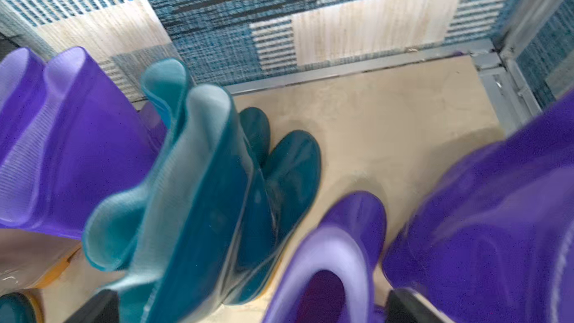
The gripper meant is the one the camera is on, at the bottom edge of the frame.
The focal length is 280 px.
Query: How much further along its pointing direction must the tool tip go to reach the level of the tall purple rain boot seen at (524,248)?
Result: Approx. 4.9cm.
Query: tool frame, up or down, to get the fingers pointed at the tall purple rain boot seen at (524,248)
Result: Shift down.
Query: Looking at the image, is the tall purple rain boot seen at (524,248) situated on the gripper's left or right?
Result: Going by the photo, right.
